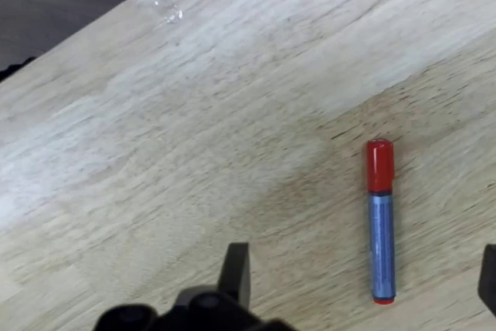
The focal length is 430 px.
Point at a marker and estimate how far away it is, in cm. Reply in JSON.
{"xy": [380, 151], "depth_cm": 30.4}
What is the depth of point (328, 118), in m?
0.313
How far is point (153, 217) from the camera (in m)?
0.337
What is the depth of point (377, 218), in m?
0.317
